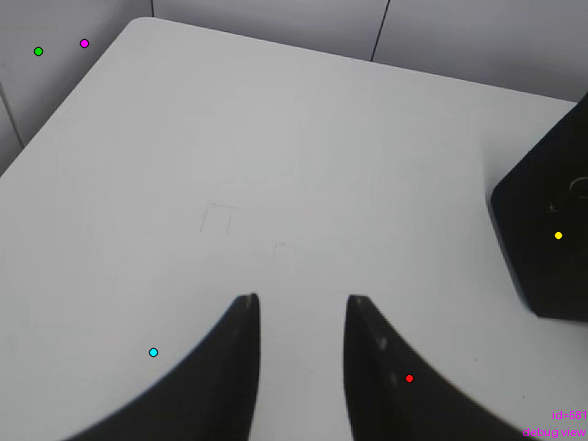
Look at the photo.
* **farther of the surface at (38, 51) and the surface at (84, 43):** the surface at (84, 43)
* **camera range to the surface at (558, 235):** 367 millimeters
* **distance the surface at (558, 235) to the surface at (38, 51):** 505 millimeters
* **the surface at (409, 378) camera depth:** 80 millimeters
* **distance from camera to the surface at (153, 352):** 318 millimeters
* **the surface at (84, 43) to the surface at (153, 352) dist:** 385 millimeters
